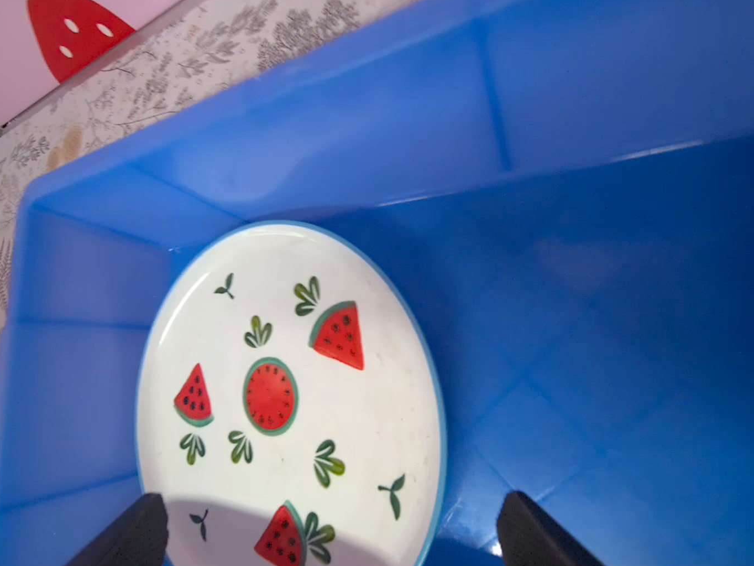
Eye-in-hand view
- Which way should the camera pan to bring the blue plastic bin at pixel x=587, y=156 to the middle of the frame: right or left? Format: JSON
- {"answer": "right"}
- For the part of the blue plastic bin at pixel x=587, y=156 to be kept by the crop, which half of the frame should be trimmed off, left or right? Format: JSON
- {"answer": "left"}
